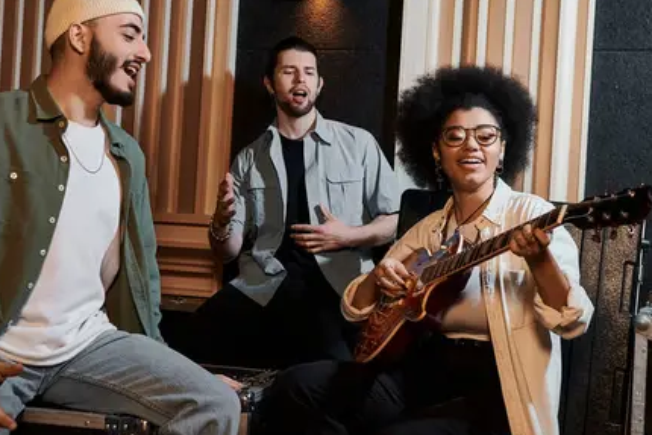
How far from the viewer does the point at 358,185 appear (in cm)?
421

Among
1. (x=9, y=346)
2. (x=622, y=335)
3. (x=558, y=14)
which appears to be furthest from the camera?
(x=558, y=14)

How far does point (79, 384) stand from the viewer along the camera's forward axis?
2.81 m

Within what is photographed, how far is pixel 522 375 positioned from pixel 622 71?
5.92 ft

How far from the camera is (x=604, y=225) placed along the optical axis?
2606 mm

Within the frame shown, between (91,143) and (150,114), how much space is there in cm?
169

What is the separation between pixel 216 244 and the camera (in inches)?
165

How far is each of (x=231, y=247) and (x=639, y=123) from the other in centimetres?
177

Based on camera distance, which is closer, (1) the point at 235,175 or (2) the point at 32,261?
(2) the point at 32,261

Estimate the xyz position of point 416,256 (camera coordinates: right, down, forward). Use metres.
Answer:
(0.29, 0.13, 3.20)

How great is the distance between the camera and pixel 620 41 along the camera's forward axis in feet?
13.6

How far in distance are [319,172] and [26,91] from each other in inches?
57.7

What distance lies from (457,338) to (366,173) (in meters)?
1.35

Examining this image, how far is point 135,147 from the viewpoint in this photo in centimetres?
324

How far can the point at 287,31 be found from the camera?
15.2ft

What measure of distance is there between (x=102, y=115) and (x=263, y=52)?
62.5 inches

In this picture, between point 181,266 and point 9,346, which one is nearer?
point 9,346

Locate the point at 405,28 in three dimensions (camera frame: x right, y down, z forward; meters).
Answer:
(0.35, -0.82, 4.32)

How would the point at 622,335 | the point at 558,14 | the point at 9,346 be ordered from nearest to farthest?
1. the point at 9,346
2. the point at 622,335
3. the point at 558,14

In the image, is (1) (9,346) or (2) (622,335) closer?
(1) (9,346)

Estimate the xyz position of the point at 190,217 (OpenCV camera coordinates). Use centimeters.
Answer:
(-63, 0, 463)

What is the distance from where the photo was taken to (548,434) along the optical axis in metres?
2.79

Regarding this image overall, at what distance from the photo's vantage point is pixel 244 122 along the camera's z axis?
183 inches
